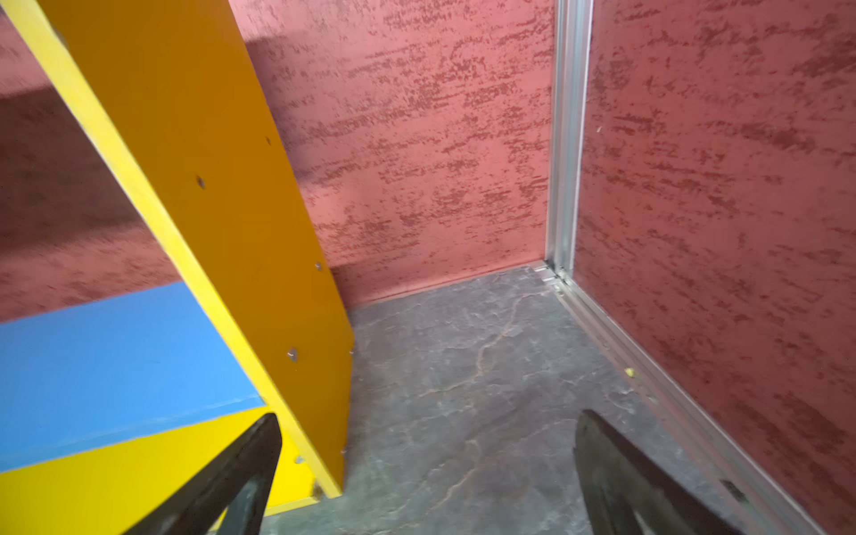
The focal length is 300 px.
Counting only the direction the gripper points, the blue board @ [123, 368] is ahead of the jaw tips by 0.125 m.
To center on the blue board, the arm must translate left.
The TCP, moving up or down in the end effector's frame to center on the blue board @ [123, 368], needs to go 0.101 m down.
